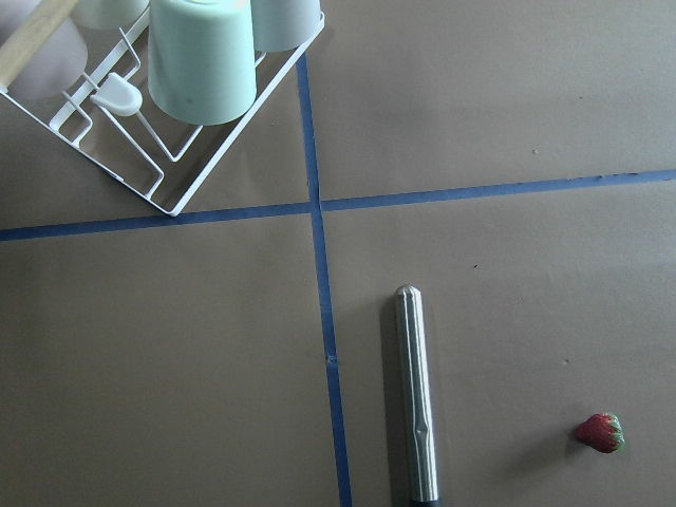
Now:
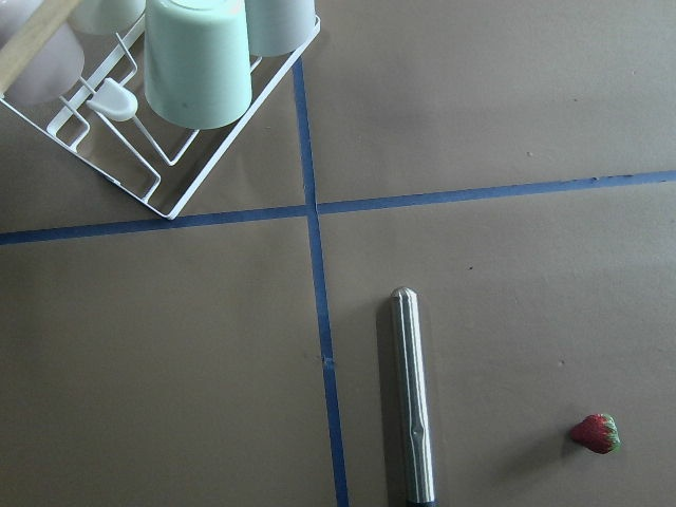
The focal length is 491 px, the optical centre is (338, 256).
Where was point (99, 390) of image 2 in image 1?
[102, 387]
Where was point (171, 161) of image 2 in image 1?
[174, 157]
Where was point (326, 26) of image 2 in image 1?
[331, 22]
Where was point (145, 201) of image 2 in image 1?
[148, 197]
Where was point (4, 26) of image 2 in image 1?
[7, 20]
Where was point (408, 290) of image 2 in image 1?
[412, 289]
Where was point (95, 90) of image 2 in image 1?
[98, 85]
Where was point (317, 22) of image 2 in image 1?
[321, 18]
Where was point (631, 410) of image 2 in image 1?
[635, 409]
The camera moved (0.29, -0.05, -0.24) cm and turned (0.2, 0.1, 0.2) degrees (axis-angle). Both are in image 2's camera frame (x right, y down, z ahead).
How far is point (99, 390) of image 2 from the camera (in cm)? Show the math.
Same point in image 1: (102, 387)
Lens distortion: small
With the camera's turn undone = (102, 387) rotated by (-0.2, -0.1, -0.2) degrees = (101, 390)
Parallax in x = 101 − 99 = 2 px, too small to triangulate
Estimated depth ≈ 40.6 cm
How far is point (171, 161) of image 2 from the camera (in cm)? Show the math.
Same point in image 1: (174, 157)
Lens distortion: small
With the camera's turn undone = (174, 157) rotated by (-0.2, -0.1, -0.2) degrees = (173, 159)
Parallax in x = 173 − 171 = 2 px, too small to triangulate
Estimated depth ≈ 42.6 cm
